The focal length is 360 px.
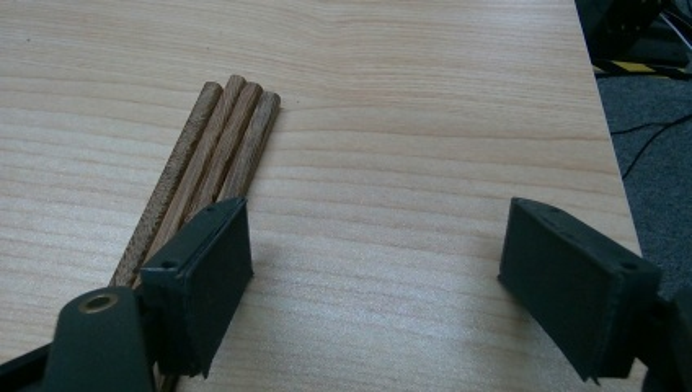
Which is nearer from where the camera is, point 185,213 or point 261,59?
point 185,213

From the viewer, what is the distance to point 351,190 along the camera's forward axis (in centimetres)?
11.7

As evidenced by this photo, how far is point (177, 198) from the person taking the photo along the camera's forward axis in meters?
0.11

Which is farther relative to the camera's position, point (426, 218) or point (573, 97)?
point (573, 97)

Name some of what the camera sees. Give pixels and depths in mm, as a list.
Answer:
- chopsticks [208, 164]: 115 mm

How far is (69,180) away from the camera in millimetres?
120

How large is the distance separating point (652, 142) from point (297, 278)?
1088 millimetres

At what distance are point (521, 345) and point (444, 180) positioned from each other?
0.174ft

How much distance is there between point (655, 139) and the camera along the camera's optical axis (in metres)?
0.86

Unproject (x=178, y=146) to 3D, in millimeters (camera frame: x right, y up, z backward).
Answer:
(-55, 17, -118)

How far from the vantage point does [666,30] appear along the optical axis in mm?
1035

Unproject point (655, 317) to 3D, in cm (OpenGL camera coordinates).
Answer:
(5.4, -2.1, -6.1)

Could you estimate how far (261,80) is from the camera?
0.14m

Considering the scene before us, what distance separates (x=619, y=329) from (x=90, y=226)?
0.14m

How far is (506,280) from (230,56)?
0.14m

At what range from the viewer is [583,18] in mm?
1040

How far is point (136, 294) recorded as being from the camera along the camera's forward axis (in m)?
0.06

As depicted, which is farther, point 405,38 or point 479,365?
point 405,38
